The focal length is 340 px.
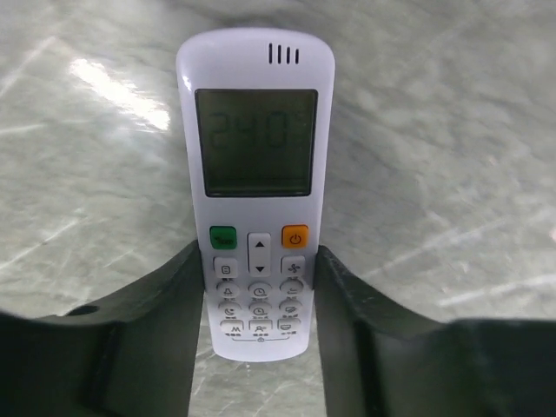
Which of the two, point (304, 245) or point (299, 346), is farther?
point (299, 346)

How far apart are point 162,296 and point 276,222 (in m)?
0.048

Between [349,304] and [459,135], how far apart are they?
93 mm

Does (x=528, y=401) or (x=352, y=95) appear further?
(x=352, y=95)

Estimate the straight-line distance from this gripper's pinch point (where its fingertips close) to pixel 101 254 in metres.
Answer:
0.072

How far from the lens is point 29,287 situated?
15.7 cm

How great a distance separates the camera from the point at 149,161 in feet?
0.426

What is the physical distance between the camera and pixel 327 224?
0.499 ft

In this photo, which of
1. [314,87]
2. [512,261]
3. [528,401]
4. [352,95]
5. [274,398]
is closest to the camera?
[528,401]

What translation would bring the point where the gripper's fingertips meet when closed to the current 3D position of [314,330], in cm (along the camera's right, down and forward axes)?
(2.7, 4.9, 3.8)

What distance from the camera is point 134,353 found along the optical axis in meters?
0.065

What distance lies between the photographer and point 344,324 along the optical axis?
0.256 feet

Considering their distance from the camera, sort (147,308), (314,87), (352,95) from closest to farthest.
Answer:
1. (147,308)
2. (314,87)
3. (352,95)

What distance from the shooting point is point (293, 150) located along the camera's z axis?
0.108m

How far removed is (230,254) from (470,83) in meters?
0.109

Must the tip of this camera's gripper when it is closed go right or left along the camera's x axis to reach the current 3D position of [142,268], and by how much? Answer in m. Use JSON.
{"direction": "left", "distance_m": 0.056}

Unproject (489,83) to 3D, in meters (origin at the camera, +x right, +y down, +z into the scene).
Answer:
(0.079, -0.047, 0.125)

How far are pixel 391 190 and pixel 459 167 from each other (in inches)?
1.16

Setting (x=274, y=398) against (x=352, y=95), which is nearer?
(x=352, y=95)

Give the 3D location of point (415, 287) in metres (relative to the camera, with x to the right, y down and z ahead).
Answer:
(0.073, 0.040, 0.178)

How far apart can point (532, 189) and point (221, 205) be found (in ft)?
0.455

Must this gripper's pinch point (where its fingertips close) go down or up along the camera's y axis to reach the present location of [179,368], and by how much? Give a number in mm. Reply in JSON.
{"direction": "down", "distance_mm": 27}

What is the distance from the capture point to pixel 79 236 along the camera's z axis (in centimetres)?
14.5

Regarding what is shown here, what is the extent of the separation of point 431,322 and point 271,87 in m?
0.073

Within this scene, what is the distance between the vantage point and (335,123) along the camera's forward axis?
128mm

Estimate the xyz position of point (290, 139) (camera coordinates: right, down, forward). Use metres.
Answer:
(0.004, -0.022, 0.106)

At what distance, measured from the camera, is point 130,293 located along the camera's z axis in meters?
0.088
